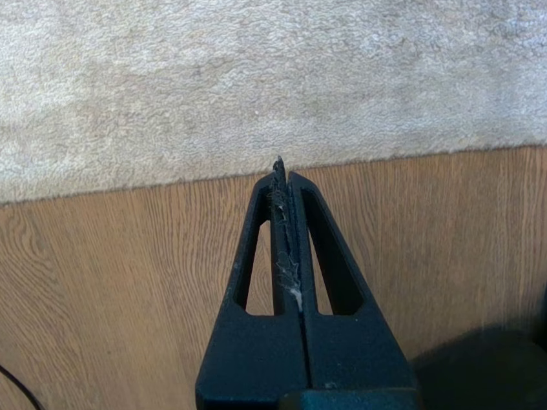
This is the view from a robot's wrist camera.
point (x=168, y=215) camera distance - 18.6 inches.
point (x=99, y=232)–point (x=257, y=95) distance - 9.7 inches.
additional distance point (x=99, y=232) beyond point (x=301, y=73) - 3.1 inches.
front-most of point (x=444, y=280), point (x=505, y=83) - Point (x=505, y=83).
